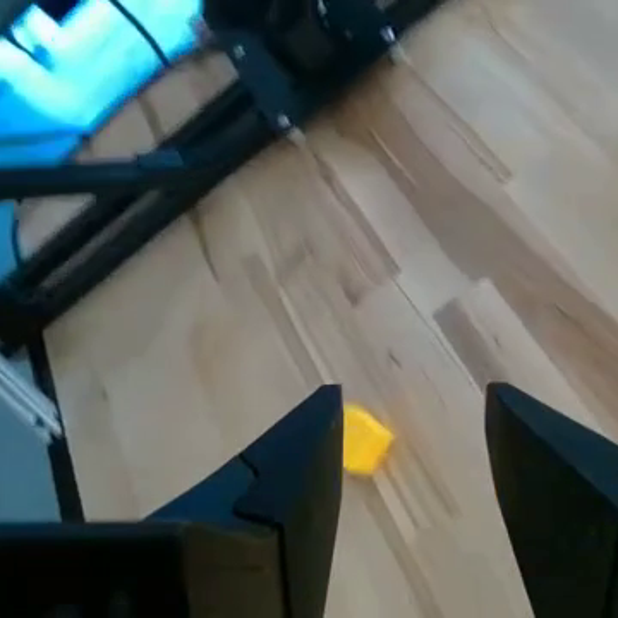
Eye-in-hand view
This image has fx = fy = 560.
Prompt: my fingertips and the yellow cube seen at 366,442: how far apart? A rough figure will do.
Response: The Euclidean distance from the gripper fingertips to the yellow cube seen at 366,442 is 9 in.

